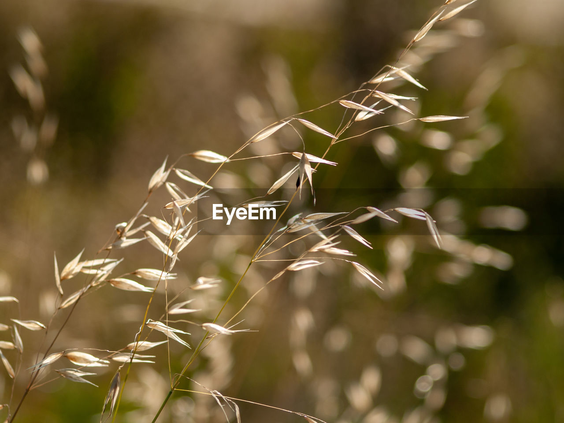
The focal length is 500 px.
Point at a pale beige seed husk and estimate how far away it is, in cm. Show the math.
Position in the image: (113, 393)
Edge pixels: (109, 414), (119, 369)
Size in the image = √((119 − 109)² + (414 − 369)²) = 46 px
Physical size ≈ 1.9 cm
Depth = focal length × physical size / size in the image = 500 × 1.9 / 46 = 20.7 cm
